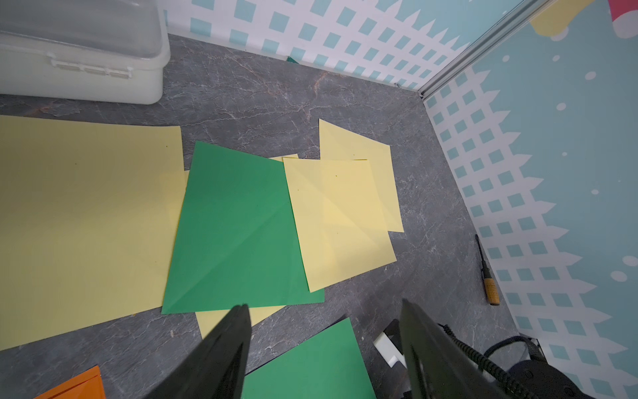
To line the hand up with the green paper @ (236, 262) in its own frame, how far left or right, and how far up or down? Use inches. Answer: To line the gripper up with the green paper @ (236, 262) in its own frame, it should move 4.1 in left and 4.0 in down.
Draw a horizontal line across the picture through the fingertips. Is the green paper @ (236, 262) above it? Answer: Yep.
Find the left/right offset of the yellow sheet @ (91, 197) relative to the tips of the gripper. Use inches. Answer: 9.0 in left.
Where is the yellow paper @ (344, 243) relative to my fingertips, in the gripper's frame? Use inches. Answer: It's 1.4 in right, 5.6 in down and 8.9 in forward in the gripper's frame.
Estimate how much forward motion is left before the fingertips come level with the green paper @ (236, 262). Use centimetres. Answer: 14.3 cm along the approach axis.
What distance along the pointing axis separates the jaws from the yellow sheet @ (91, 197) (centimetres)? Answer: Looks like 13.2 cm.
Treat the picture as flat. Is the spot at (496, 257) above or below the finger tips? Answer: In the picture, the spot at (496, 257) is above the finger tips.
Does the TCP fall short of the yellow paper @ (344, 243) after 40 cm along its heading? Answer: Nope
